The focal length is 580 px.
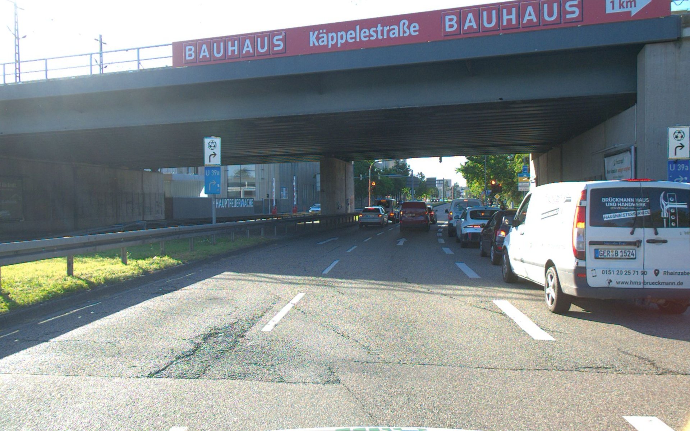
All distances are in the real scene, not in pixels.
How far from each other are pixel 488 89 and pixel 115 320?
17453 mm

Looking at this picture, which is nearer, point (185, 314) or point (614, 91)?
point (185, 314)

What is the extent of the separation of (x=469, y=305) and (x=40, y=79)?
23272 millimetres

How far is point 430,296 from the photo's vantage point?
9.30 metres

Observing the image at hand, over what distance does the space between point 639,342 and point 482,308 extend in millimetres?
2289

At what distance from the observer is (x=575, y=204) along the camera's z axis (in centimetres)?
800

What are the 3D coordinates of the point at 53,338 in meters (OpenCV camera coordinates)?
(-3.25, 1.32, 6.34)

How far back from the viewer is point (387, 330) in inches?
266

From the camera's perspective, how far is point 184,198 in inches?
2483

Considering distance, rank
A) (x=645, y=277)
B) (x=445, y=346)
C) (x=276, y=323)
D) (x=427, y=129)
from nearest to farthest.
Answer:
(x=445, y=346) < (x=276, y=323) < (x=645, y=277) < (x=427, y=129)

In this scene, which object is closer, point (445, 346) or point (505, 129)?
point (445, 346)

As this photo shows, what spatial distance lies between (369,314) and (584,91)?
15.7 m

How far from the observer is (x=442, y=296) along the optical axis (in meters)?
9.36

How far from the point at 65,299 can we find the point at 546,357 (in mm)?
6557

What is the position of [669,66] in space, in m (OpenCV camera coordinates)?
(9.89, -4.31, 18.00)

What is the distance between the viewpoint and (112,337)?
631 centimetres

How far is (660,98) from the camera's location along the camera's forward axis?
18.1 m

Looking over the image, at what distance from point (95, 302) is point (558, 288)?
6.80 meters

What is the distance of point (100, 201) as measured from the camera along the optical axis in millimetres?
47270

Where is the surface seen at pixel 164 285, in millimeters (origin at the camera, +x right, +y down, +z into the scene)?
(-3275, 1239, 10214)

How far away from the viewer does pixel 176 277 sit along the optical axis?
11.4 m

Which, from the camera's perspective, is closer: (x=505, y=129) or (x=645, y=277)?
(x=645, y=277)

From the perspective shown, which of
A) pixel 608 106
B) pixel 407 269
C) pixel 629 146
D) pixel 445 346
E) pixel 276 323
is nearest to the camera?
pixel 445 346
